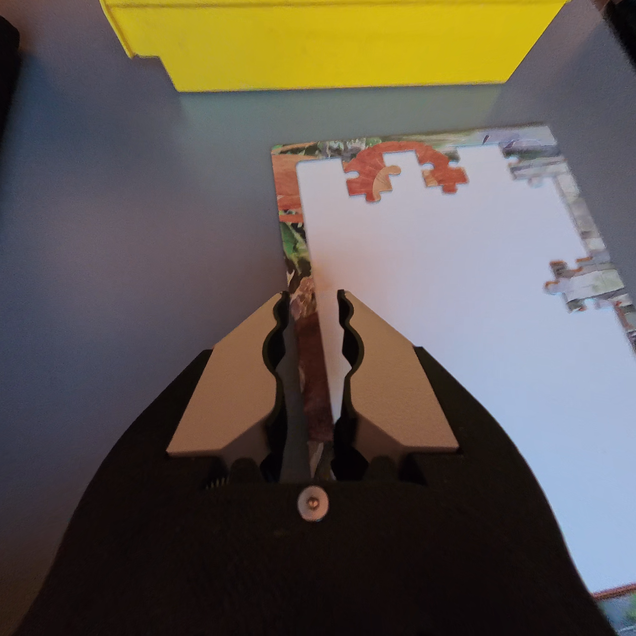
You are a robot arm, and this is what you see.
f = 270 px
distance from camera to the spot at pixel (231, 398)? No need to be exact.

approx. 8 centimeters

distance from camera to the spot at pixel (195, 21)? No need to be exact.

approx. 16 centimeters

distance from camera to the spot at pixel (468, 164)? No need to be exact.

approx. 20 centimeters

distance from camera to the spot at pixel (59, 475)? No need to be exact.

approx. 13 centimeters

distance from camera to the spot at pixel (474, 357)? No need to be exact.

approx. 16 centimeters

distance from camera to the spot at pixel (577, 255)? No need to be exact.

approx. 18 centimeters

